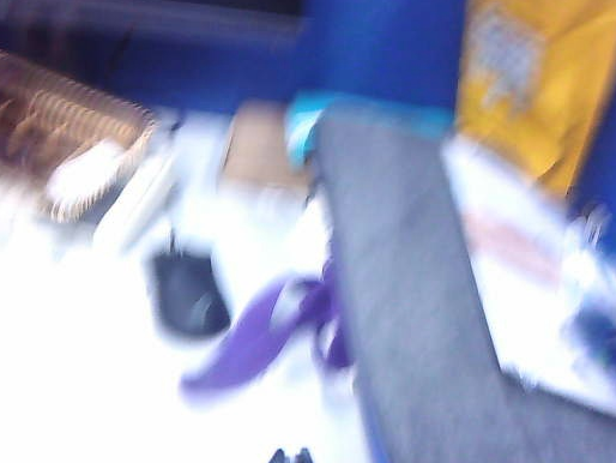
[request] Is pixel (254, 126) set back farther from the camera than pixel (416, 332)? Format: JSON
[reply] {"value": true}
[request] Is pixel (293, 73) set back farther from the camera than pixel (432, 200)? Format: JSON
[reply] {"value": true}
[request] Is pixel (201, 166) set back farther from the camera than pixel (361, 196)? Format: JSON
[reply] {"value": true}
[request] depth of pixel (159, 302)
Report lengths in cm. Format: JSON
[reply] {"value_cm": 49.9}
